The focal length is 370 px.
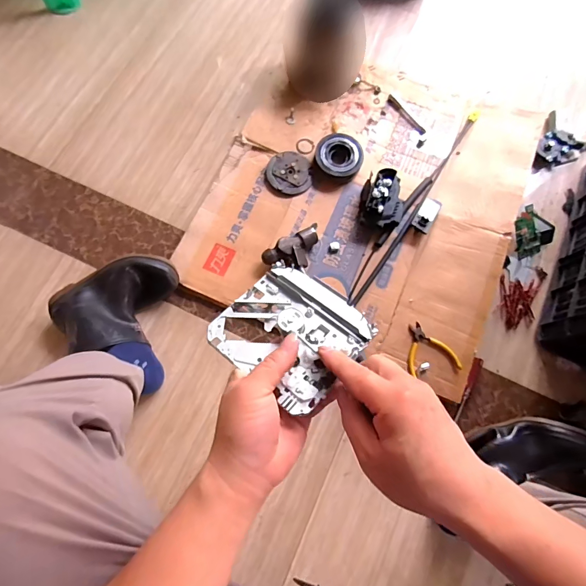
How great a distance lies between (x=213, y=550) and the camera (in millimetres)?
262

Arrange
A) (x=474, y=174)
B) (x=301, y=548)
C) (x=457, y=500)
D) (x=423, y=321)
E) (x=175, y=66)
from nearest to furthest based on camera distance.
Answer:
(x=457, y=500)
(x=301, y=548)
(x=423, y=321)
(x=474, y=174)
(x=175, y=66)

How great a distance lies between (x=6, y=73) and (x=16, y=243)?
1.622 ft

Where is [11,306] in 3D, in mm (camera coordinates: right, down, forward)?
(-564, 26, 750)

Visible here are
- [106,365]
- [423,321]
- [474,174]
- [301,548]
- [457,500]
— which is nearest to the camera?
[457,500]

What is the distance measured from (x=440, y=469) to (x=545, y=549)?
0.226 ft

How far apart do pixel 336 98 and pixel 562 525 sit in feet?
2.91

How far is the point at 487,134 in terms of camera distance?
0.86 meters

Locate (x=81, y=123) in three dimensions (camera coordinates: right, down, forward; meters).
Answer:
(-0.496, -0.397, 0.875)

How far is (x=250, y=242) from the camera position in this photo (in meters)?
0.78

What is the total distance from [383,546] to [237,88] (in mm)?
1017

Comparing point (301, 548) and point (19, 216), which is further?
point (19, 216)

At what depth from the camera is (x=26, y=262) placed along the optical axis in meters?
0.78

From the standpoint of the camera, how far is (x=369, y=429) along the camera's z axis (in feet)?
0.88

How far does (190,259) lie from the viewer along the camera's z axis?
76.7 centimetres

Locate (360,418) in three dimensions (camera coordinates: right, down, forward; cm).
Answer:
(5.0, 9.3, 27.7)

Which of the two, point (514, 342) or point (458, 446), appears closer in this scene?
point (458, 446)

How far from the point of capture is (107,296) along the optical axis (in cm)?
67.1

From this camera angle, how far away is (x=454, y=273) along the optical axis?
2.489 feet

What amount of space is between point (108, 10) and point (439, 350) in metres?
1.17

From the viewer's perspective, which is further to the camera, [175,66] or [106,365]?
[175,66]

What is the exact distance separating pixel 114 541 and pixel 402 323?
0.60m

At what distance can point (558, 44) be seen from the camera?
0.95 m
